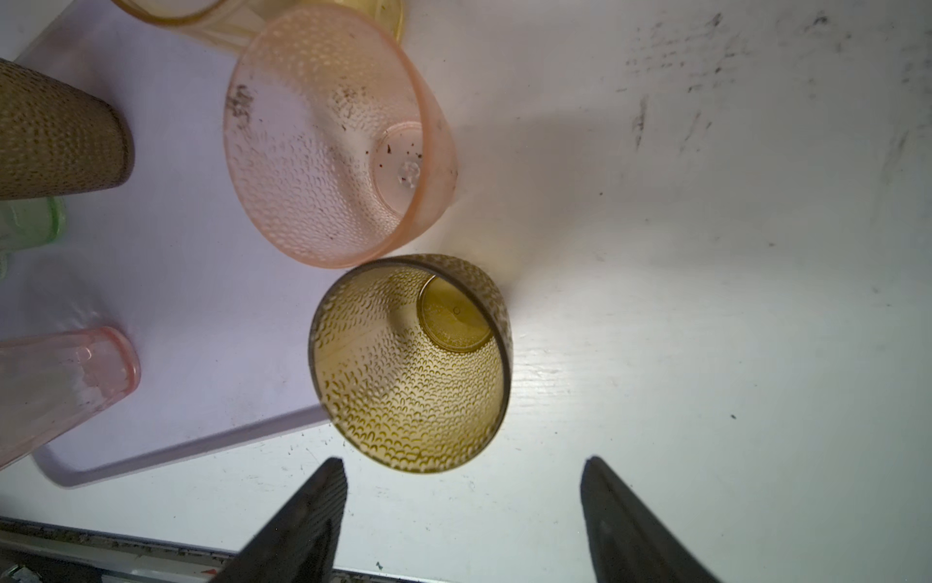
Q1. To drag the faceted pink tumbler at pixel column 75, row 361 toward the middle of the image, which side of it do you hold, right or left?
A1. right

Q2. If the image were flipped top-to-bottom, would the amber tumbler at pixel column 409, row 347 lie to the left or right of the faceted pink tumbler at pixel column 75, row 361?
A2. right

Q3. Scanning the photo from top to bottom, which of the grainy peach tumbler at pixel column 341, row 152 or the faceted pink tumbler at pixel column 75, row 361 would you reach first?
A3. the grainy peach tumbler

